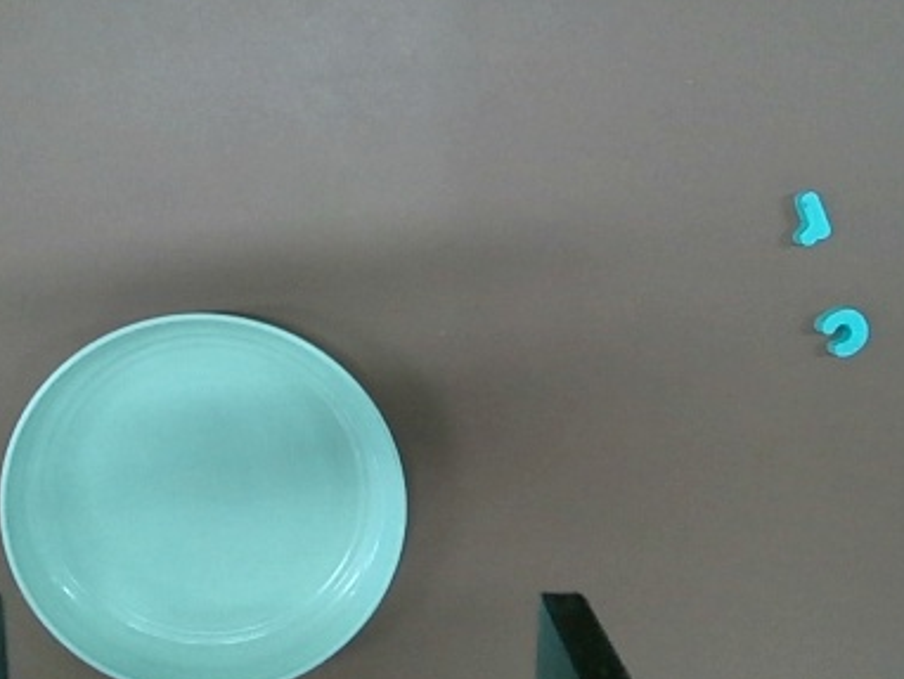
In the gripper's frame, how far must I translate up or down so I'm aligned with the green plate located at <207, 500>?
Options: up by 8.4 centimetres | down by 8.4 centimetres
down by 8.4 centimetres

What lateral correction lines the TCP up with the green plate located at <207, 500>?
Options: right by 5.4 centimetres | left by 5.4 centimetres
left by 5.4 centimetres

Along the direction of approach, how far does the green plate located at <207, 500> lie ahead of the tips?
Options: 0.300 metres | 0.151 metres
0.300 metres

